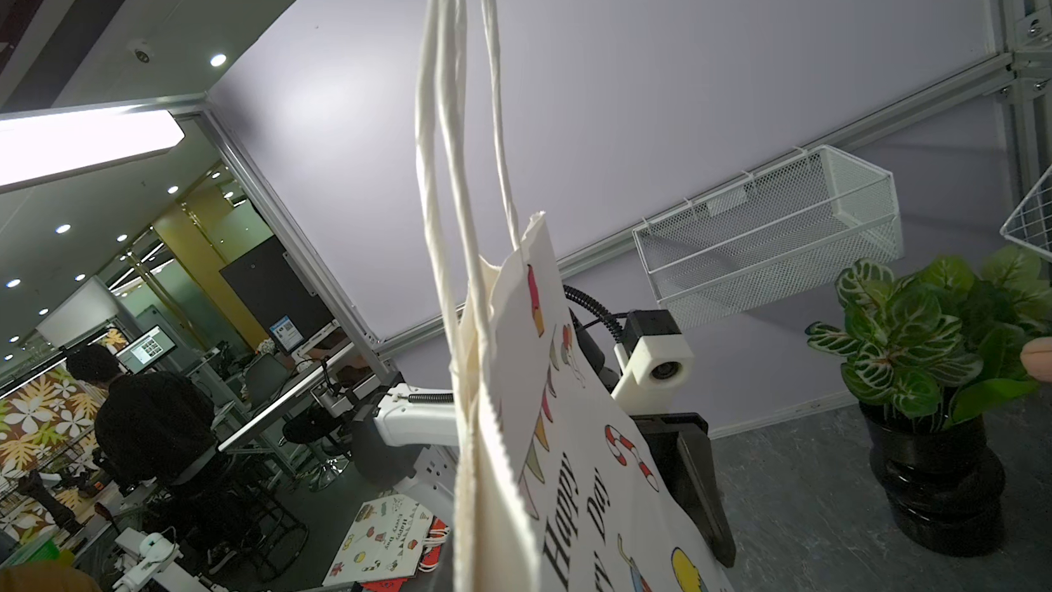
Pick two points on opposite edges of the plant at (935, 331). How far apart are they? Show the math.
Real span ≈ 15.8 cm
Edges: (929, 265), (944, 428)
Span in the image = √((944 − 929)² + (428 − 265)²) = 164 px
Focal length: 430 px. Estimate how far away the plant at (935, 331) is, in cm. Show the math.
Depth = focal length × real span / span in the image = 430 × 15.8 / 164 = 41.4 cm
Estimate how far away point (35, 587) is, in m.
0.857
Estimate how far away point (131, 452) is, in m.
2.235
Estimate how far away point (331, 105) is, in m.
0.706
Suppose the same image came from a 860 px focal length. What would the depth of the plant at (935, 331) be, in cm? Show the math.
Depth = focal length × real span / span in the image = 860 × 15.8 / 164 = 82.9 cm
